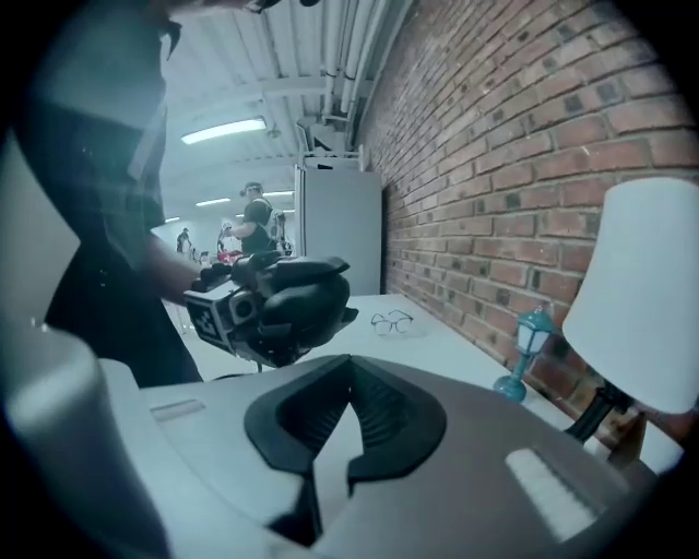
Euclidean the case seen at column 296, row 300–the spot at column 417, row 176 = 80.0 cm.
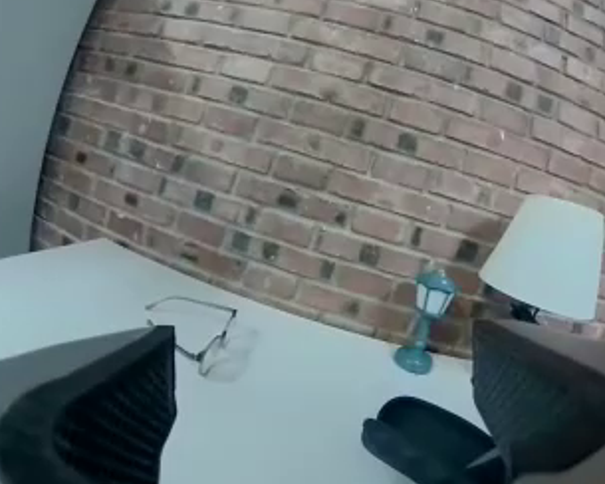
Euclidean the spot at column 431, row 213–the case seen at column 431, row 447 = 40.2 cm.
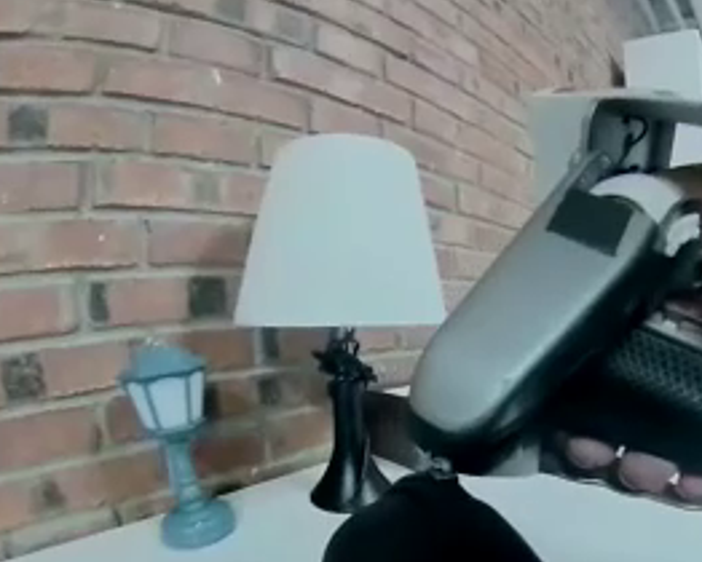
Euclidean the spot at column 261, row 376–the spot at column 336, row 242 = 22.0 cm.
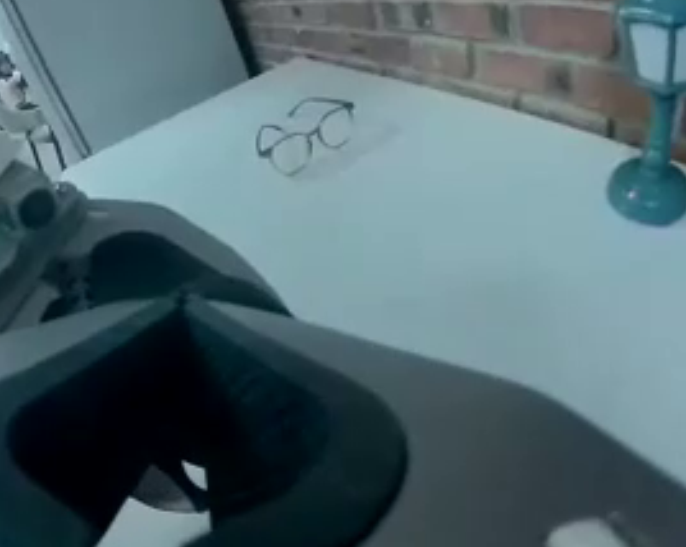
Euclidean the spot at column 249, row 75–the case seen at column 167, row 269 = 99.3 cm.
